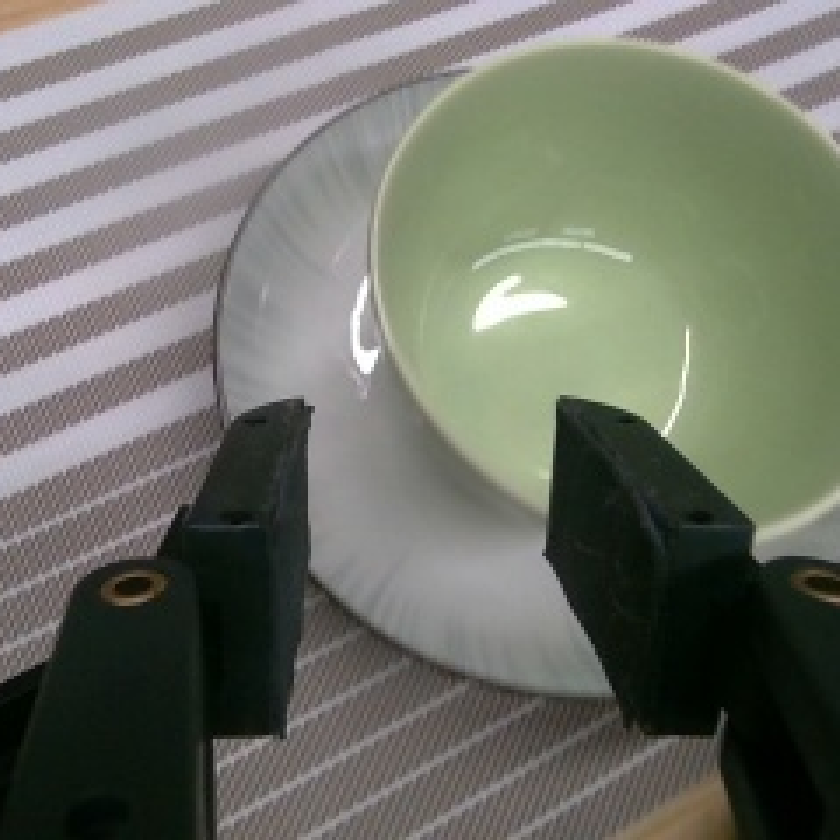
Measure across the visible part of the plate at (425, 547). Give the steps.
True size ~ 14.5 cm
Edges: (311, 138), (446, 667)
Size in pixels = sqrt((446 - 311)**2 + (667 - 138)**2) = 546 px
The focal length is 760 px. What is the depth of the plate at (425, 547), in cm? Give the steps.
Depth = focal length * true size / size in pixels = 760 * 14.5 / 546 = 20.2 cm
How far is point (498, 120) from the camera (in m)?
0.18
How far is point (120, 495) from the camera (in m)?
0.21
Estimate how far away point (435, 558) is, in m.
0.20
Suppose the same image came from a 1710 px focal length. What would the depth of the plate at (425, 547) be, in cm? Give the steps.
Depth = focal length * true size / size in pixels = 1710 * 14.5 / 546 = 45.4 cm
